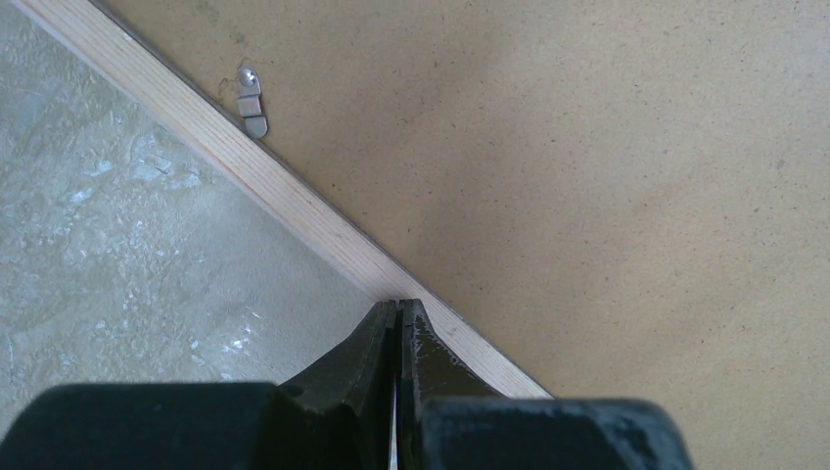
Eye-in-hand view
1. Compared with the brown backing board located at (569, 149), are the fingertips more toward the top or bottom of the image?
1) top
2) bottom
2)
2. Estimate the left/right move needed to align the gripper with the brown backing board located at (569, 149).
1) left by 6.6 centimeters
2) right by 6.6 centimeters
2)
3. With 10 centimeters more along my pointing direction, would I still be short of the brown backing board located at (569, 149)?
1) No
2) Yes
1)
